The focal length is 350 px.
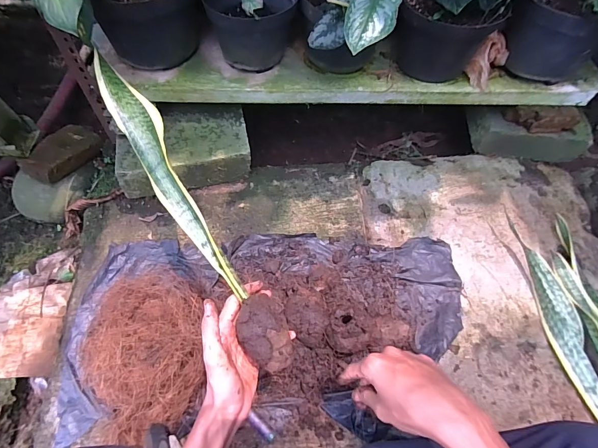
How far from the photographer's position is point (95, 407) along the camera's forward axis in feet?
1.739

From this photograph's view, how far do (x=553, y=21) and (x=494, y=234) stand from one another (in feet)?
1.234

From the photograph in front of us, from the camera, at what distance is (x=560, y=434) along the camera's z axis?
0.359 m

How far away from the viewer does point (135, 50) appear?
629 mm

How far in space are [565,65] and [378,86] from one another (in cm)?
33.2

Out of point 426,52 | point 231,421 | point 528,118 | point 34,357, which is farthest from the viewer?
point 528,118

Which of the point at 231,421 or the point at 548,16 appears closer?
the point at 231,421

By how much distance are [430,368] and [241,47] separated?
566 mm

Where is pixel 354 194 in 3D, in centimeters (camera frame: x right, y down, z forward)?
(11.1, -6.2, 73.5)

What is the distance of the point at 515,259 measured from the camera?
2.267 feet

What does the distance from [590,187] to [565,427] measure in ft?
2.368

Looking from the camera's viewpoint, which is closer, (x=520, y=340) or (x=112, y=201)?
(x=520, y=340)

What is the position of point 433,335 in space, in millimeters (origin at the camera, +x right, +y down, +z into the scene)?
(215, 180, 602)

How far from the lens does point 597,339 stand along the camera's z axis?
0.594 meters

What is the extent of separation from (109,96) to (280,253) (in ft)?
1.249

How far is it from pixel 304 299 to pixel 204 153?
13.44 inches

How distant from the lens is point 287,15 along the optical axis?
23.63 inches

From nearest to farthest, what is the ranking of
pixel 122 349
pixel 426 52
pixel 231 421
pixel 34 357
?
pixel 231 421 → pixel 122 349 → pixel 34 357 → pixel 426 52

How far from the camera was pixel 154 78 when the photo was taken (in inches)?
25.62

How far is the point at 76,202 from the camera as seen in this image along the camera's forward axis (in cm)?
68.9

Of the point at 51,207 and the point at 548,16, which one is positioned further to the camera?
the point at 51,207

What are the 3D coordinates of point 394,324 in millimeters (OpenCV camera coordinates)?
(148, 157, 582)

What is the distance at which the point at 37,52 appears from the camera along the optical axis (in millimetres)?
926
